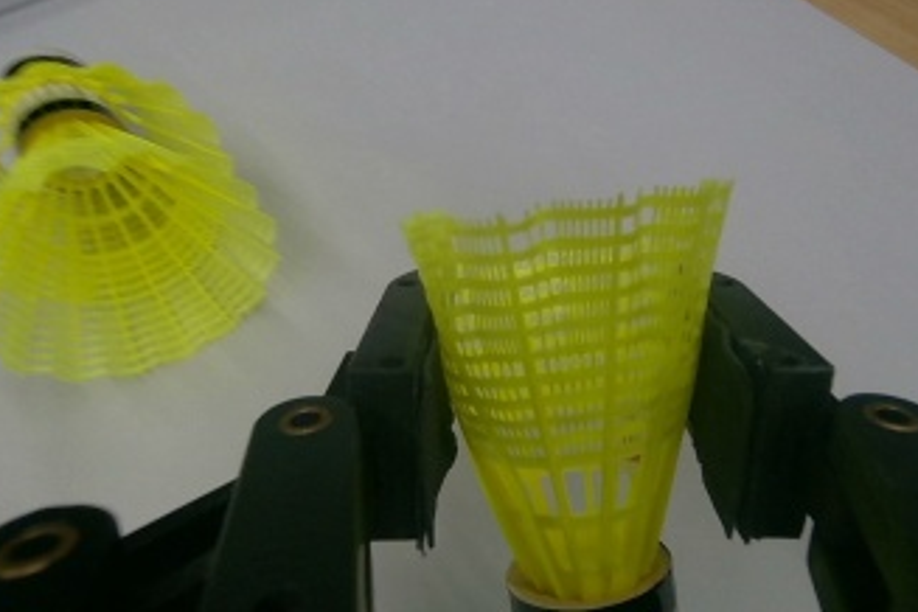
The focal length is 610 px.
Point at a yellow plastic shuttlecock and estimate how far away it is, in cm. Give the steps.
Position in the image: (96, 223)
Edge pixels: (3, 80), (167, 361)
Apparent size = sqrt((167 - 3)**2 + (361 - 80)**2) = 325 px
Physical size ~ 8.1 cm
Depth = focal length * physical size / apparent size = 610 * 8.1 / 325 = 15.2 cm
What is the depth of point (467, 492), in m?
0.15
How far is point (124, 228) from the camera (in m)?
0.17
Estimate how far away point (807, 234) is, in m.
0.20
